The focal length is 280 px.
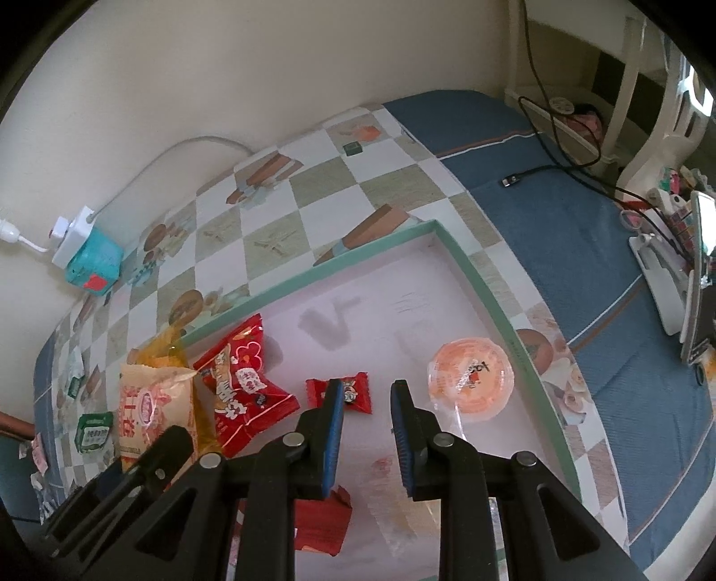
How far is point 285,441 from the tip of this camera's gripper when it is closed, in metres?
0.059

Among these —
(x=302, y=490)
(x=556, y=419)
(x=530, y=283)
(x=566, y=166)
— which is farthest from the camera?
(x=566, y=166)

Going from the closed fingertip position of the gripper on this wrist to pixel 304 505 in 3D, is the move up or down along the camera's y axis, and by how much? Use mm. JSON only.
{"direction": "down", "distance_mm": 75}

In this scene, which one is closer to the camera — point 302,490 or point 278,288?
point 302,490

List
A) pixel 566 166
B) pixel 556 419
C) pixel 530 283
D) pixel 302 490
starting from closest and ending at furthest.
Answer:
1. pixel 302 490
2. pixel 556 419
3. pixel 530 283
4. pixel 566 166

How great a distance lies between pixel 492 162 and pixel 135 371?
36.6 cm

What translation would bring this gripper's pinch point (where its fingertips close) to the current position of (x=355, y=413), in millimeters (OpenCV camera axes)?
(-6, 30, 50)

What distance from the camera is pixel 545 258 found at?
19.4 cm

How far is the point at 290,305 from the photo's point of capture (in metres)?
0.214

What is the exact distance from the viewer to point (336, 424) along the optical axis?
88 millimetres

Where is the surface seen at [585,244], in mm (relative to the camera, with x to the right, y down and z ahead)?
(210, -67, 191)

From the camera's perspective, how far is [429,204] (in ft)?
0.761

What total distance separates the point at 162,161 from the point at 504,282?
44.1 centimetres

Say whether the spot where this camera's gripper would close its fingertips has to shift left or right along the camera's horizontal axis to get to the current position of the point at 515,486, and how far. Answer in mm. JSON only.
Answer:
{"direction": "right", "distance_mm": 41}

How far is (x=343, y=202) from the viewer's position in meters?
0.252

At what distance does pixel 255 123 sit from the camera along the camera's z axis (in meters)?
0.290

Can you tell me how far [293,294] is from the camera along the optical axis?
0.207 meters

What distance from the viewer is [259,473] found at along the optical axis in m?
0.061

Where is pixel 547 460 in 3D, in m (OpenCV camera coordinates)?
(0.125, 0.098, 0.136)

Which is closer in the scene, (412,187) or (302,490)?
(302,490)

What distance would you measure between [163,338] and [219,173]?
0.283 m

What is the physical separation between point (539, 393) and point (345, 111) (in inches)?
16.08

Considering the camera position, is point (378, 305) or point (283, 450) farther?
point (378, 305)

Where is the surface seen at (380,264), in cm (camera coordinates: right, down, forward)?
(1.3, -4.0, 21.2)

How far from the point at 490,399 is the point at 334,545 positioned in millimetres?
130

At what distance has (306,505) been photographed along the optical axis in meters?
0.131

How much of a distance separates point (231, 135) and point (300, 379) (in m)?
0.339
